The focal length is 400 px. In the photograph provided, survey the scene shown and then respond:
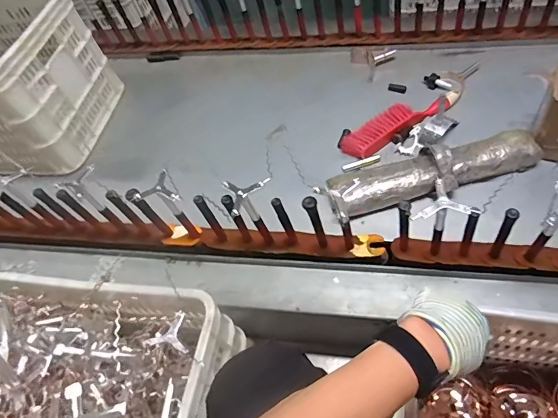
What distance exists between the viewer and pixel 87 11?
3.835 feet

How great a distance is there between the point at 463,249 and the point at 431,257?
0.055m

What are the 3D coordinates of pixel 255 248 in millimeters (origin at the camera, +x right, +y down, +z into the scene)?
(-43, 75, 778)

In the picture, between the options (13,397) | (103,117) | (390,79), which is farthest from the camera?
(103,117)

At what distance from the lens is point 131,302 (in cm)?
75.1

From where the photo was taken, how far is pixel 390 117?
85.2cm

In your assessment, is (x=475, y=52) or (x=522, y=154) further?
(x=475, y=52)

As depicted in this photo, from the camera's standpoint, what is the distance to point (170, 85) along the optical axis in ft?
3.870

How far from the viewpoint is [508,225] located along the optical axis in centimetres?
56.1

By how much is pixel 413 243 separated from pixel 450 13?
0.629 meters

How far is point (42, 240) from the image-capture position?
917 mm

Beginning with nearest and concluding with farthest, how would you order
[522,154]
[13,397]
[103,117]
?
[13,397] < [522,154] < [103,117]

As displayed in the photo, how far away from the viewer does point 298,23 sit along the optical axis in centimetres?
103.9

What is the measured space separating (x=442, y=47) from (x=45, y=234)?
990 mm

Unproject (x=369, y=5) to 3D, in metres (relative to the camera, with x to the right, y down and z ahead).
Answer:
(0.219, -0.486, 0.948)

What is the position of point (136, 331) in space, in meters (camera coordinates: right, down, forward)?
(-0.221, 0.193, 0.660)

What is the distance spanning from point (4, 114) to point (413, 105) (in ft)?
2.845

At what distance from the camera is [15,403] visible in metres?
0.564

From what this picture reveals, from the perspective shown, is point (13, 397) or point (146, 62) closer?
point (13, 397)

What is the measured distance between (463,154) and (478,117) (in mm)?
283

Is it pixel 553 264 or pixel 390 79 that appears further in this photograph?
pixel 390 79

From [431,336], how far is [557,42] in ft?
2.755

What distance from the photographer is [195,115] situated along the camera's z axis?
37.56 inches
